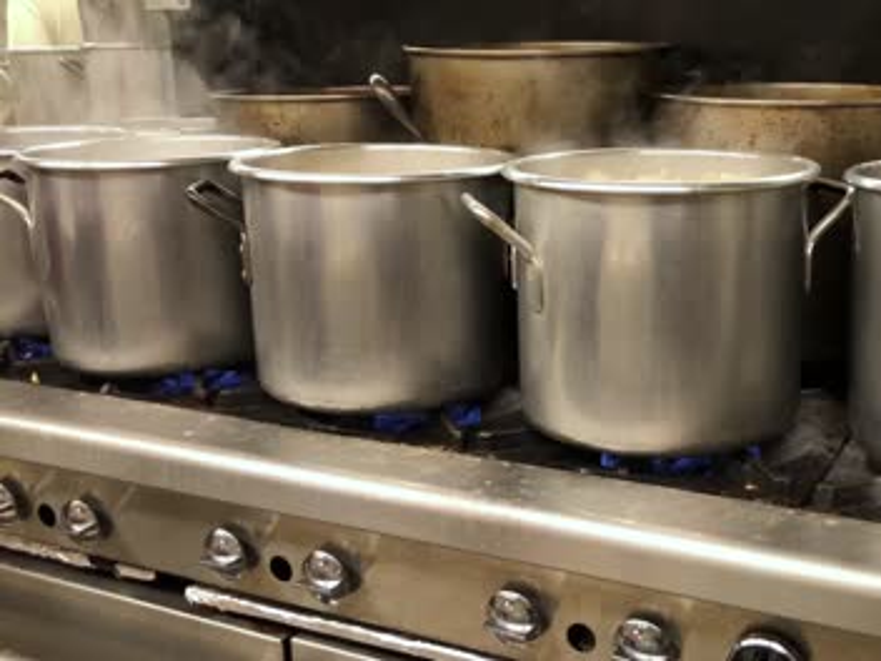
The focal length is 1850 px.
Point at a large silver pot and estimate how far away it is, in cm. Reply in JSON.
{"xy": [656, 296], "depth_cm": 186.6}
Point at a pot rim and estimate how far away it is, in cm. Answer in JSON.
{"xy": [659, 186], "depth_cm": 183.2}
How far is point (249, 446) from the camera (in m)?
2.011
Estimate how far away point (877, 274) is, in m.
1.866
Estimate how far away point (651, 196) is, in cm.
183.6
